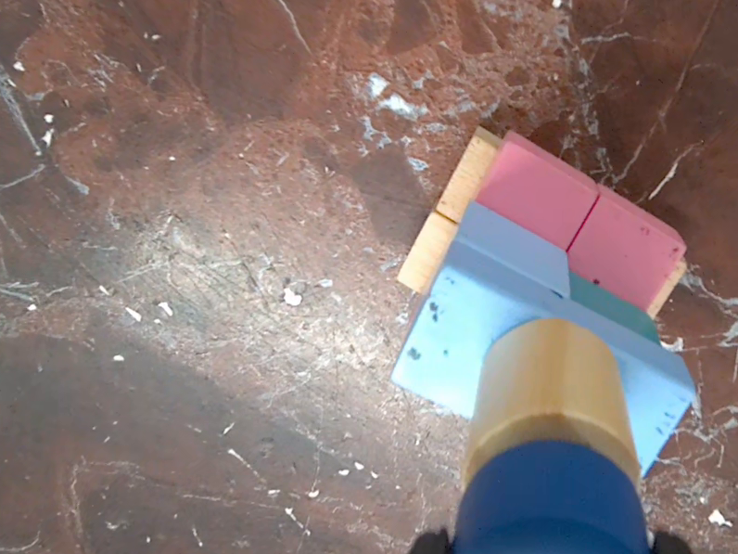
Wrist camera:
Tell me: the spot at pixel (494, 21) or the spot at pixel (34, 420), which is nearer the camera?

The spot at pixel (494, 21)

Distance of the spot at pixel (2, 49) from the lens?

Approximately 8.5 inches

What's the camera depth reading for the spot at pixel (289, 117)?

Approximately 8.0 inches

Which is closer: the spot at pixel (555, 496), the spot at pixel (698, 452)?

The spot at pixel (555, 496)

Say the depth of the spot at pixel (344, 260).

Approximately 8.5 inches

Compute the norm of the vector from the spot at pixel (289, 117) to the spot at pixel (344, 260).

Approximately 1.8 inches

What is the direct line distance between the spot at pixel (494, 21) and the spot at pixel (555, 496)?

Approximately 5.3 inches

